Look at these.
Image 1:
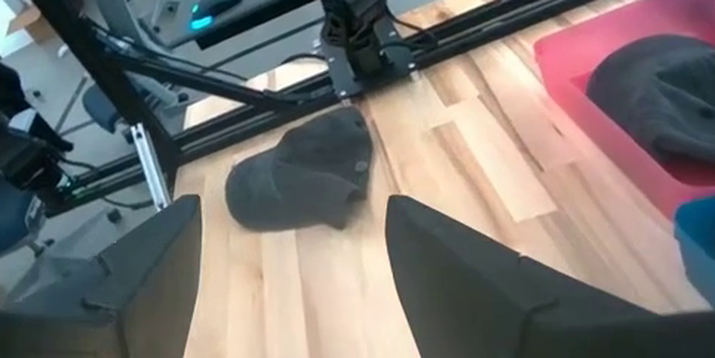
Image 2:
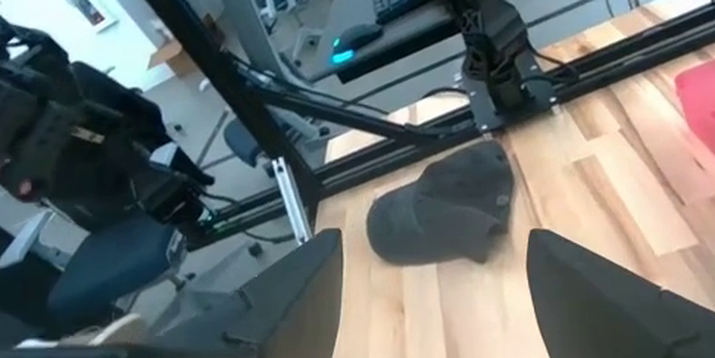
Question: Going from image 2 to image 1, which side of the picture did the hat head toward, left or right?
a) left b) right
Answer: a) left

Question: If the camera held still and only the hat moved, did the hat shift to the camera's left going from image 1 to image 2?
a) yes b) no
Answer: b) no

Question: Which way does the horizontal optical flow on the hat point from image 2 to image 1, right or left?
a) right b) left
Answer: b) left

